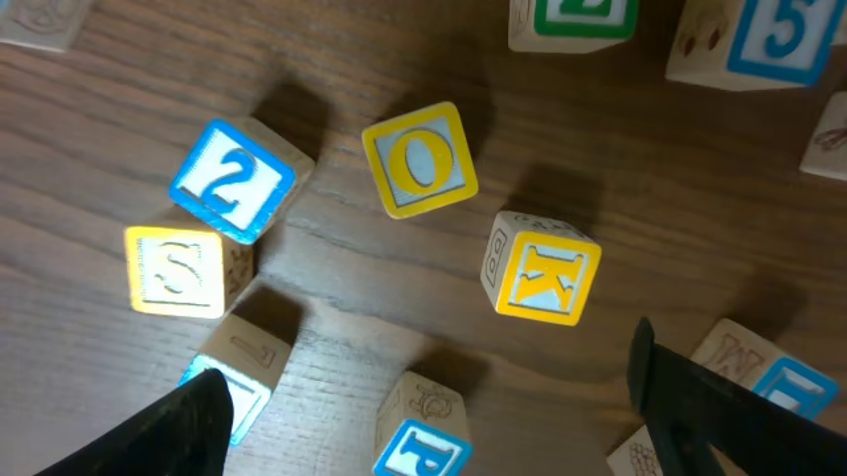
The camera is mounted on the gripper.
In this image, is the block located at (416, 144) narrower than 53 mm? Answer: Yes
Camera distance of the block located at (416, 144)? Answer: It's roughly 131 mm from the lens.
